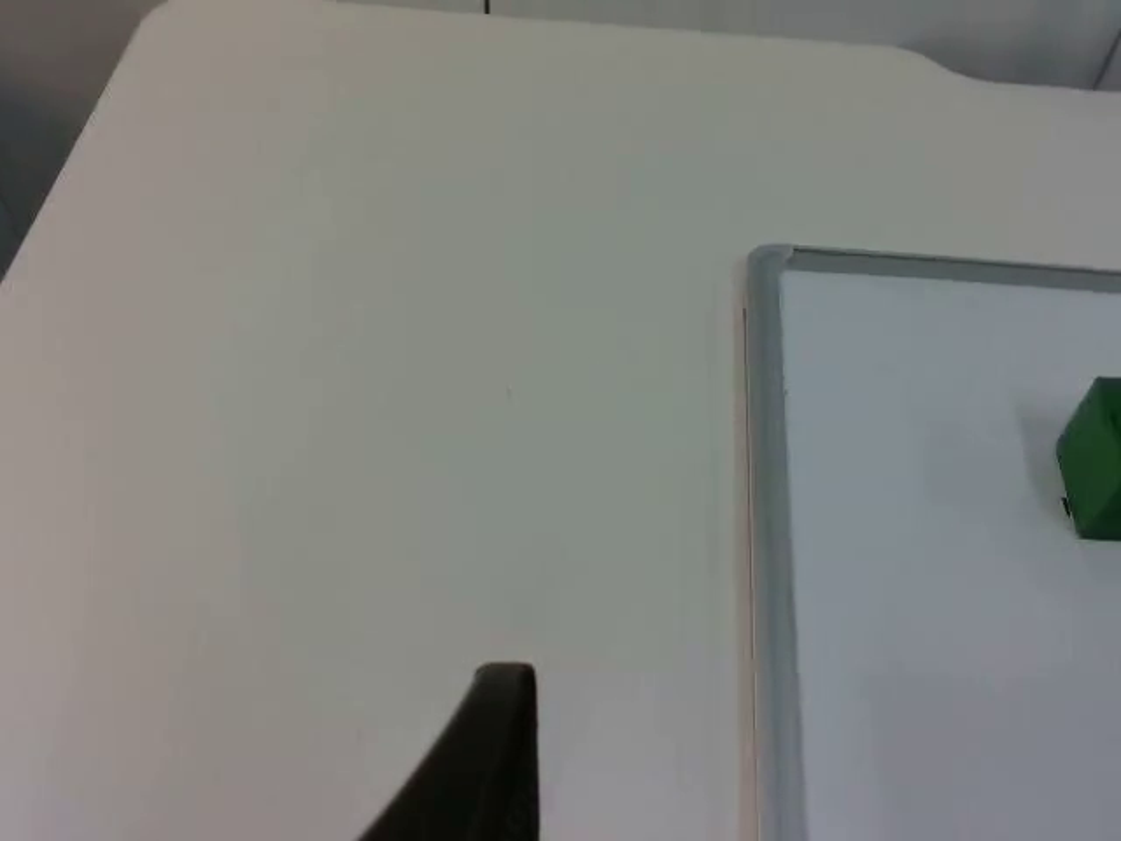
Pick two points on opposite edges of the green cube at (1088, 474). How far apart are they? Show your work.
Real size: about 6.2 cm
Opposite edges: (1088, 389), (1088, 538)
Size in the image = 538 - 389 = 149 px
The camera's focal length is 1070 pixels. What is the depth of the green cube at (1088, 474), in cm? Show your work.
Distance = focal length * real size / size in the image = 1070 * 6.2 / 149 = 44.5 cm
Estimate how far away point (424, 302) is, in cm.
53.3
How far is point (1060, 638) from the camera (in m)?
0.43
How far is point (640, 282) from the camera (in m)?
0.55
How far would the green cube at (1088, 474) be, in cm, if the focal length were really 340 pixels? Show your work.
Distance = focal length * real size / size in the image = 340 * 6.2 / 149 = 14.1 cm
